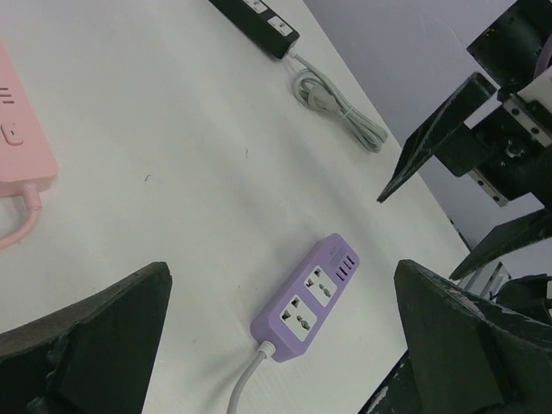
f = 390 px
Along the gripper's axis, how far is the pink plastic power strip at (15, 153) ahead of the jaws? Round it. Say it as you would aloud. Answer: Fourteen centimetres.
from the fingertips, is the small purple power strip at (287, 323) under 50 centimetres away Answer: Yes.
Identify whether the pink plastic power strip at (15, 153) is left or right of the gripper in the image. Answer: Left.
